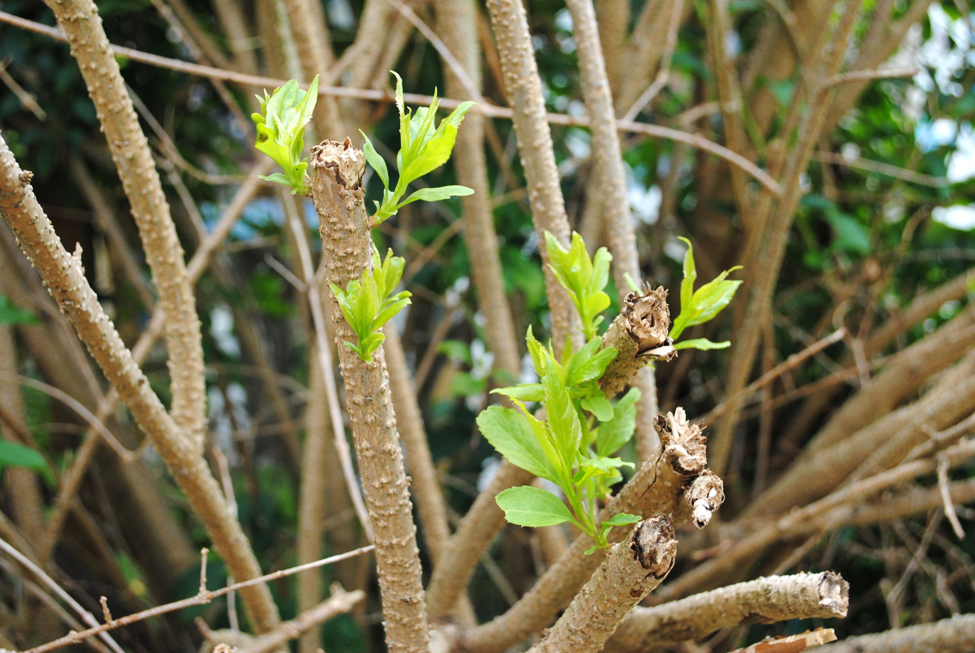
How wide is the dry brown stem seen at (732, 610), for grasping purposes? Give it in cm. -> ~1.7 cm
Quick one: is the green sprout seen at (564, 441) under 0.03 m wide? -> no
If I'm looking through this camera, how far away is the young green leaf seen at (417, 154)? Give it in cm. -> ~38.4 cm
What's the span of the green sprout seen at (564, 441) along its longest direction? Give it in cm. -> ~8.6 cm
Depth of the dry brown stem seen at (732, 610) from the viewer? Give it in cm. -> ~42.9 cm
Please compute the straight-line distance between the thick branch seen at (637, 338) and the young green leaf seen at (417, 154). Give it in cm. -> ~11.3 cm
